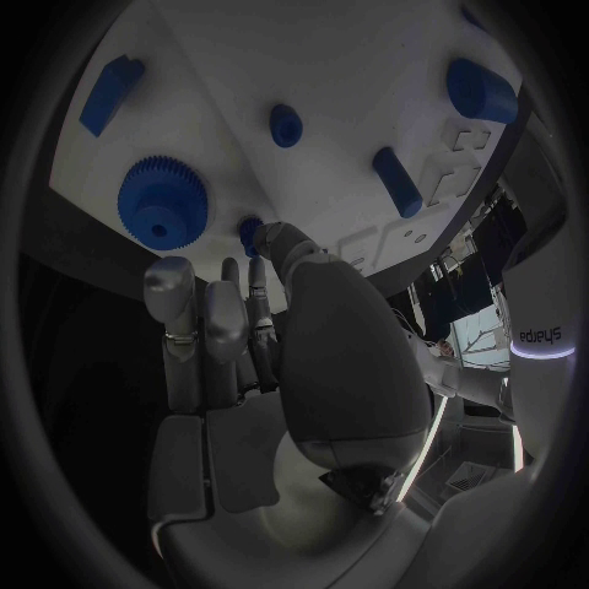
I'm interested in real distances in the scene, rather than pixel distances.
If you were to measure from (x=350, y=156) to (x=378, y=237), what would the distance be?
0.142m

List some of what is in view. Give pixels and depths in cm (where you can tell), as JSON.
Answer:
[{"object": "short blue bar", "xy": [396, 180], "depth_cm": 7.5}, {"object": "small blue peg", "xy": [250, 230], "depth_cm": 12.2}, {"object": "thick blue cylinder", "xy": [481, 92]}, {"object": "blue gear", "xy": [162, 203], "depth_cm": 6.7}, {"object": "blue block", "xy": [111, 95]}, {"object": "small round blue knob", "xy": [284, 124], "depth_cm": 5.1}]

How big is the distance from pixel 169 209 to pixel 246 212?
0.193 feet

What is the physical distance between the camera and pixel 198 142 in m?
0.065

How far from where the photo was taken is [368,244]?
0.199 meters

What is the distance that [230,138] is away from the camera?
0.069 m

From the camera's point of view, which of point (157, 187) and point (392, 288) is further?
point (392, 288)

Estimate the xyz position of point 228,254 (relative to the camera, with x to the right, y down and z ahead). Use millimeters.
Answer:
(-62, -32, 156)

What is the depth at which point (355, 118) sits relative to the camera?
0.204ft

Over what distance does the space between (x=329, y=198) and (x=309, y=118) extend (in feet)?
0.177

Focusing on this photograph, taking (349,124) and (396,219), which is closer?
(349,124)

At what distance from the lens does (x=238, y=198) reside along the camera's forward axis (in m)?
0.106

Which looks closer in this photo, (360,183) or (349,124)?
(349,124)

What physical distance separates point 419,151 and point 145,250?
247 mm

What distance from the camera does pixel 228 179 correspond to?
91 mm

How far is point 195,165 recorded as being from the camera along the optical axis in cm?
7.4

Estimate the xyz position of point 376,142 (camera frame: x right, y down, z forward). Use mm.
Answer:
(51, -73, 75)

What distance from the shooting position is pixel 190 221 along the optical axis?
0.303 feet
